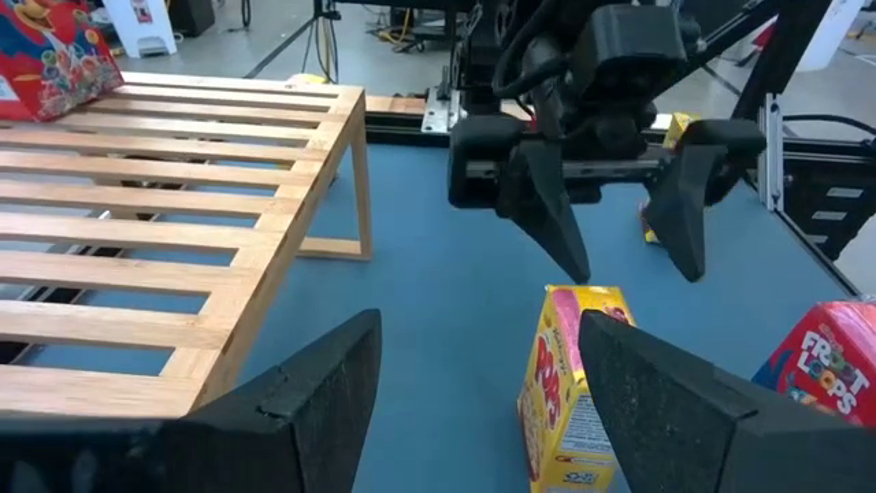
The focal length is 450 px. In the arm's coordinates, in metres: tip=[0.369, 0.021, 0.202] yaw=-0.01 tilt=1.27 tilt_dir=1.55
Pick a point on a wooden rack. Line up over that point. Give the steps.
Wooden rack: pixel (178, 121)
Spot straight below the gripper: (469, 425)
Offset right in the image ≈ -0.183 m
Offset up in the image ≈ 0.205 m
Image right, in the arm's axes = (cos(yaw), sin(yaw)) = (cos(-0.01), sin(-0.01)) = (1.000, -0.010)
Image up, in the arm's axes = (-sin(yaw), cos(yaw)) = (0.010, 1.000)
Move = offset right × image right + offset up × image up = -0.183 × (1.000, -0.010) + 0.205 × (0.010, 1.000) = (-0.181, 0.207) m
Target = tip + move = (0.369, 0.021) + (-0.181, 0.207) = (0.188, 0.228) m
Length of the move = √((-0.181)² + 0.207²) = 0.275 m
Lined up before the move (within 0.02 m)? 0.275 ≥ 0.02, so no
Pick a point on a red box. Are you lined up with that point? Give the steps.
Red box: pixel (59, 70)
Spot straight below the gripper: (469, 425)
Offset right in the image ≈ -0.253 m
Offset up in the image ≈ 0.215 m
Image right, in the arm's axes = (cos(yaw), sin(yaw)) = (cos(-0.01), sin(-0.01)) = (1.000, -0.010)
Image up, in the arm's axes = (-sin(yaw), cos(yaw)) = (0.010, 1.000)
Move = offset right × image right + offset up × image up = -0.253 × (1.000, -0.010) + 0.215 × (0.010, 1.000) = (-0.251, 0.218) m
Target = tip + move = (0.369, 0.021) + (-0.251, 0.218) = (0.118, 0.239) m
Length of the move = √((-0.251)² + 0.218²) = 0.332 m
Lined up (within 0.02 m)? 0.332 ≥ 0.02, so no
